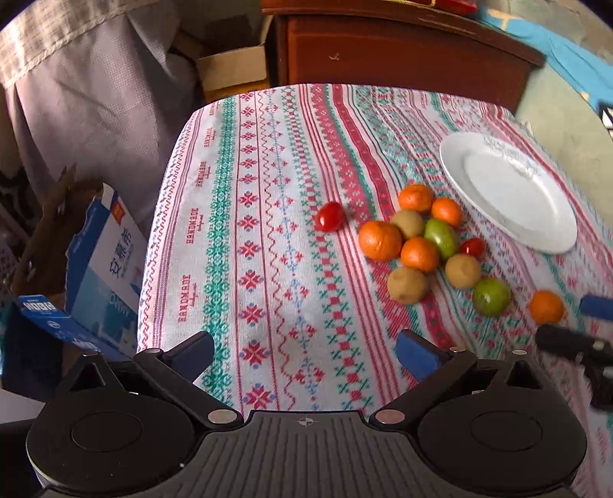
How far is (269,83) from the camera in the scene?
457 mm

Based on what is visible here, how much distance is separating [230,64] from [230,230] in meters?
0.382

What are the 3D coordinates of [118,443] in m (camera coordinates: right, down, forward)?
(-0.041, 0.039, 0.043)

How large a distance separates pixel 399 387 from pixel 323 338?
0.059m

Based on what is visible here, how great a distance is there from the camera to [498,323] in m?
0.184

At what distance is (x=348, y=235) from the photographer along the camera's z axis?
0.231 metres

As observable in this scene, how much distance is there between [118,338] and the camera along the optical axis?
0.395 m

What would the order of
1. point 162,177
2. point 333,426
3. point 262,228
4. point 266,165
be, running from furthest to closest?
point 162,177, point 266,165, point 262,228, point 333,426

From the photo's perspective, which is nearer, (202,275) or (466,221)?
(202,275)

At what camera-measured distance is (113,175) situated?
0.418 meters

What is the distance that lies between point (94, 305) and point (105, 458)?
0.410 meters

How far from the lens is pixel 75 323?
295 millimetres

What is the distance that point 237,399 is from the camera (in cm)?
15.4

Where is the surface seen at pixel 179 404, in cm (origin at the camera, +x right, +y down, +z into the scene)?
(-3.4, 3.7, 6.4)

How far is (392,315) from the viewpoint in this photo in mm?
192

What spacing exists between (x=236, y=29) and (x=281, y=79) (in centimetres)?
42.0

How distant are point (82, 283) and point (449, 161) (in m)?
0.497

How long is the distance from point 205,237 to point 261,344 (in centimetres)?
10.6

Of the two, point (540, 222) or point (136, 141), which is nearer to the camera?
point (540, 222)

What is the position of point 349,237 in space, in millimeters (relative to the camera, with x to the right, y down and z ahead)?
(33, -22, 230)

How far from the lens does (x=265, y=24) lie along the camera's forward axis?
430 mm

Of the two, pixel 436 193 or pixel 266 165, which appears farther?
pixel 266 165

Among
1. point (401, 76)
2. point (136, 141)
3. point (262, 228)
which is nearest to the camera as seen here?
point (262, 228)
